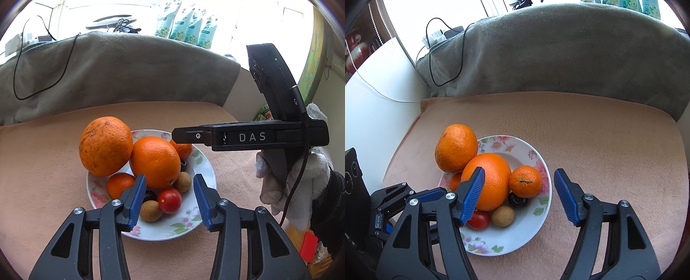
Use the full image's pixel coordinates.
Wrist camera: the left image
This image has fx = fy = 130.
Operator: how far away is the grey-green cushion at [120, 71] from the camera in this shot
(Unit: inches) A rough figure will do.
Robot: Around 10 inches.
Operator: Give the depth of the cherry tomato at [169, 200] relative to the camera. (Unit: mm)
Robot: Around 146 millimetres.
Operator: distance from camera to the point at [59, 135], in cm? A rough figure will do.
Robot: Around 20 centimetres.
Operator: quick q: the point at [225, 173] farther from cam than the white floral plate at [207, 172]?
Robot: Yes.
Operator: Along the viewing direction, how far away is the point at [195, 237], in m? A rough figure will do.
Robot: Around 0.14 metres.
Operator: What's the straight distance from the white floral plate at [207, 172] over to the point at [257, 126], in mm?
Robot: Around 125 millimetres.
